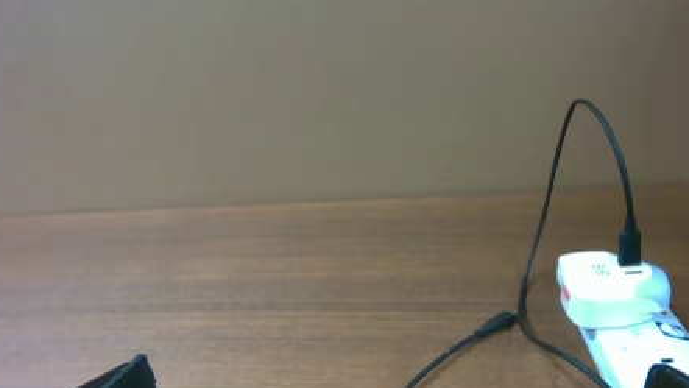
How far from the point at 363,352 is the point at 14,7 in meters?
0.583

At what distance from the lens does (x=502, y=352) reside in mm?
357

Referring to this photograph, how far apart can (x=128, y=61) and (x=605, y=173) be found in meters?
0.588

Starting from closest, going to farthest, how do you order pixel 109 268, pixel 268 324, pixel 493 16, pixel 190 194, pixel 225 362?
1. pixel 225 362
2. pixel 268 324
3. pixel 493 16
4. pixel 109 268
5. pixel 190 194

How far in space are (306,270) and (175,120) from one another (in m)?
0.284

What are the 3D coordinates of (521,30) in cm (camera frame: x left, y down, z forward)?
(-19.1, -17.7, 53.1)

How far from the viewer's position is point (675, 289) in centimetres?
38.8

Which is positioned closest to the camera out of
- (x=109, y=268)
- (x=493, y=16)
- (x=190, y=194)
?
(x=493, y=16)

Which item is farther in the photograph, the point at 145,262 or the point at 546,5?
the point at 145,262

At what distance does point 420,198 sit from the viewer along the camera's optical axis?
62.2cm

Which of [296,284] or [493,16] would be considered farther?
[493,16]

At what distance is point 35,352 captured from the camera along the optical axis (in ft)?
1.484

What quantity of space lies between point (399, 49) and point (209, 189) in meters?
0.311

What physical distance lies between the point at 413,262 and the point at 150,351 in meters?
0.242

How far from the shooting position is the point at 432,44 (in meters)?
0.556

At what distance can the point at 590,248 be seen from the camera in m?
0.461

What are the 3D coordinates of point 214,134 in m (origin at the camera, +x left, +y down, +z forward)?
(0.161, -0.074, 0.655)

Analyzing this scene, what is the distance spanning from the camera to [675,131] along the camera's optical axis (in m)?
0.540

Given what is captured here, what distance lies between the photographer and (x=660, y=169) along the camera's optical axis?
22.03 inches

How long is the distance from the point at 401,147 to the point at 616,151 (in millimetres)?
250

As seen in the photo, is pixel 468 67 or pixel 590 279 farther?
pixel 468 67

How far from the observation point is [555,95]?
21.69 inches

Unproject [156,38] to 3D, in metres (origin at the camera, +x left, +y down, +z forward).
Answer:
(0.217, -0.182, 0.617)
